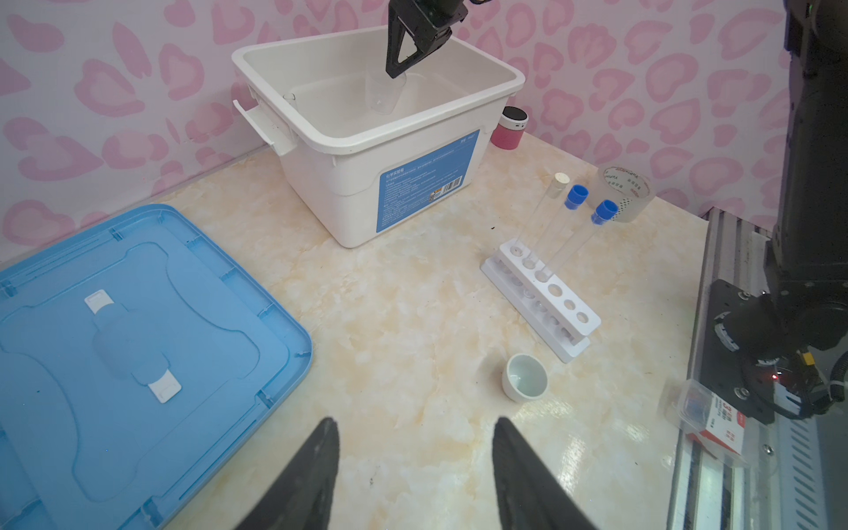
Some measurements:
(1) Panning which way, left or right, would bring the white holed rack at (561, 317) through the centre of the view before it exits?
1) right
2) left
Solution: 1) right
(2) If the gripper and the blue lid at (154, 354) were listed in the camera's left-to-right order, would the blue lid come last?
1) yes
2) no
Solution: 2) no
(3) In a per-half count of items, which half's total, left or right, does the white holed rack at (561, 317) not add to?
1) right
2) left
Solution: 2) left
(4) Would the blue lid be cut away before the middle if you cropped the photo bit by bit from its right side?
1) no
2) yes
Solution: 1) no
